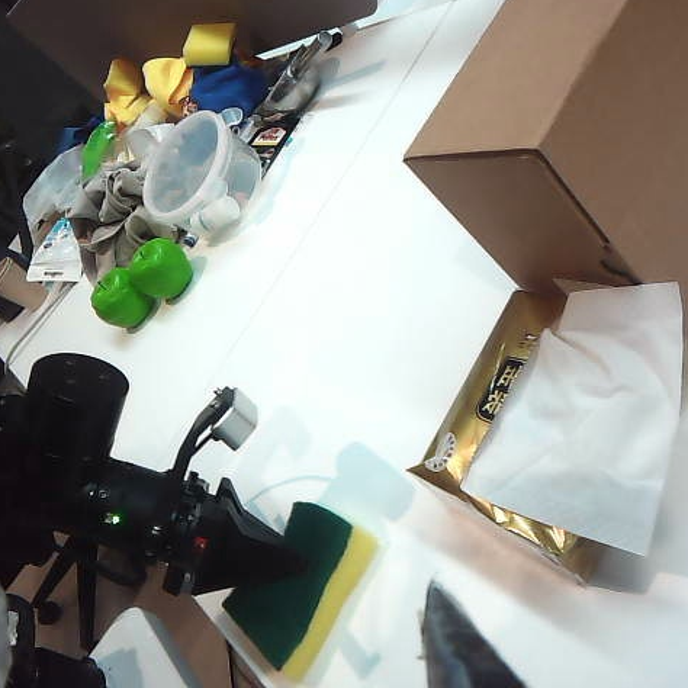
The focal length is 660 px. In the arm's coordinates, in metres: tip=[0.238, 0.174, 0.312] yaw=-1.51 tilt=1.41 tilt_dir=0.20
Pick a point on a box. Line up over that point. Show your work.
Box: pixel (578, 135)
Spot straight below the gripper: below the picture
Gap right in the picture ≈ 0.073 m
Gap up in the picture ≈ 0.229 m
Picture right, in the arm's axes = (cos(yaw), sin(yaw)) = (cos(-1.51), sin(-1.51)) = (0.061, -0.998)
Picture up, in the arm's axes = (-sin(yaw), cos(yaw)) = (0.998, 0.061)
Move = gap right × picture right + gap up × picture up = 0.073 × (0.061, -0.998) + 0.229 × (0.998, 0.061) = (0.233, -0.059) m
Target = tip + move = (0.238, 0.174) + (0.233, -0.059) = (0.471, 0.115) m
Distance to move = √(0.233² + (-0.059)²) = 0.240 m
Lined up before moving (within 0.02 m)? 0.240 ≥ 0.02, so no
